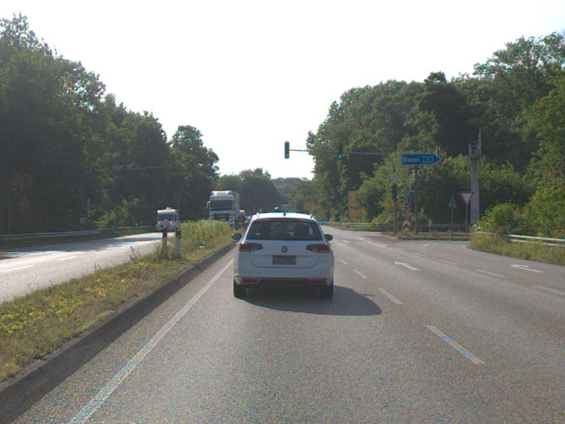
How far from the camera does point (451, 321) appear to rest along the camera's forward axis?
12.7 m

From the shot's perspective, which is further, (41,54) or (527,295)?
(41,54)

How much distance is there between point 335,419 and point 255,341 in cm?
381

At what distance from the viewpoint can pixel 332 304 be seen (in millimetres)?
14924

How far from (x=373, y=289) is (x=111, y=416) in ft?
38.5

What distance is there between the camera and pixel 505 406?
7.04 m

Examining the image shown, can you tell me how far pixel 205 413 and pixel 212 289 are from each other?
420 inches

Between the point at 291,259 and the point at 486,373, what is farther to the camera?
the point at 291,259

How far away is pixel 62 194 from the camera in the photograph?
71922 millimetres

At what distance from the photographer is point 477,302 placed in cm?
1555

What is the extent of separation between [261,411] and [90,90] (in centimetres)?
7493

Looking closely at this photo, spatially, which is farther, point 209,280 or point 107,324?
point 209,280

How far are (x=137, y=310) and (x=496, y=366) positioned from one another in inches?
221

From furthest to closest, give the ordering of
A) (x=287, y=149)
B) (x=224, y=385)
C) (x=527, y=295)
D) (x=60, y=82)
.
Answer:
(x=60, y=82)
(x=287, y=149)
(x=527, y=295)
(x=224, y=385)

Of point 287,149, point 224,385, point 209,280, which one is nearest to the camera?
point 224,385

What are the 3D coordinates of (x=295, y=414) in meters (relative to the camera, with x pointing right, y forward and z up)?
(0.10, 6.80, -1.48)

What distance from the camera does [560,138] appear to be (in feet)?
153

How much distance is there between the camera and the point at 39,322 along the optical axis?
402 inches

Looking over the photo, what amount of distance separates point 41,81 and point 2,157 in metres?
11.4

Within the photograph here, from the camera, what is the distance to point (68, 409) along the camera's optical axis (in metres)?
6.77

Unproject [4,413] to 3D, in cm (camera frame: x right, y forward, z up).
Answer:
(-197, 630, -136)

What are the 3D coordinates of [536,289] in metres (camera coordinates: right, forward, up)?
(5.35, 18.65, -1.55)

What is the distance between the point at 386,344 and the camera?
10513 mm
